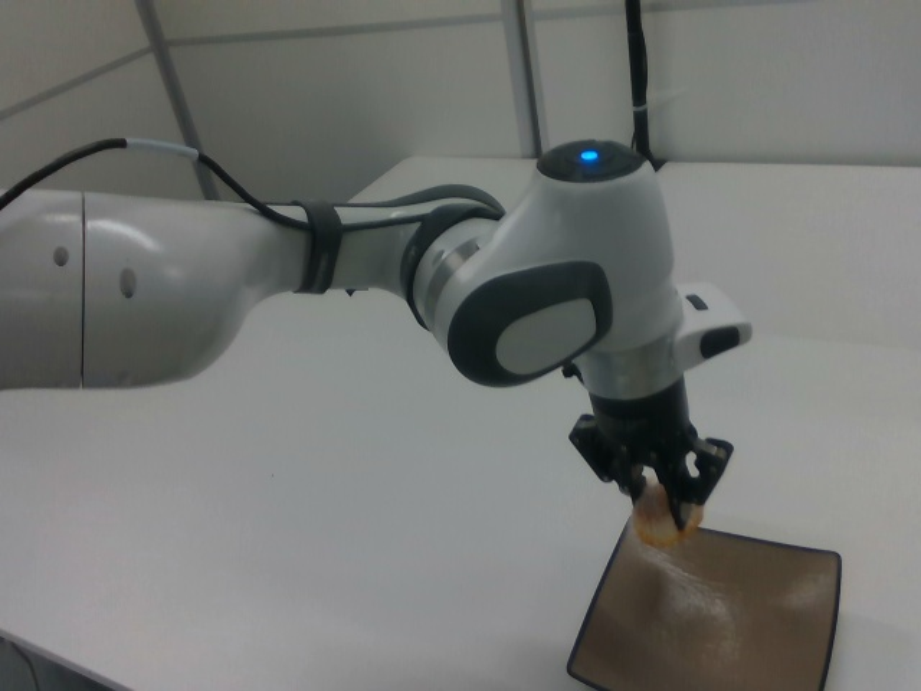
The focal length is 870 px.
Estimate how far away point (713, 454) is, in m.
0.685
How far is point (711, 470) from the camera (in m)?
0.683
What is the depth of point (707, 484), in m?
0.699
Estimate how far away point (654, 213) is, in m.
0.560
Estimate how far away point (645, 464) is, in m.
0.725
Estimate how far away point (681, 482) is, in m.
0.735
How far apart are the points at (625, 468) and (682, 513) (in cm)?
6.9
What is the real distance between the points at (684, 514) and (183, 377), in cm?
45.0
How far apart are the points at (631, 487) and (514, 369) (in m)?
0.245
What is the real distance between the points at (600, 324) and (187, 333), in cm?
25.9
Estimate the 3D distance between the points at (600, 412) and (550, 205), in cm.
19.6
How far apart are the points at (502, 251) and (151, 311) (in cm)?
21.6
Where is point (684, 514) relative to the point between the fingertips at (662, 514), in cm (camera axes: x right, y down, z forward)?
1.2, -0.5, -2.8
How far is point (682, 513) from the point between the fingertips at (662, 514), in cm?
3.1
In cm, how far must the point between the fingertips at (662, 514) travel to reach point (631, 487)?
4.9
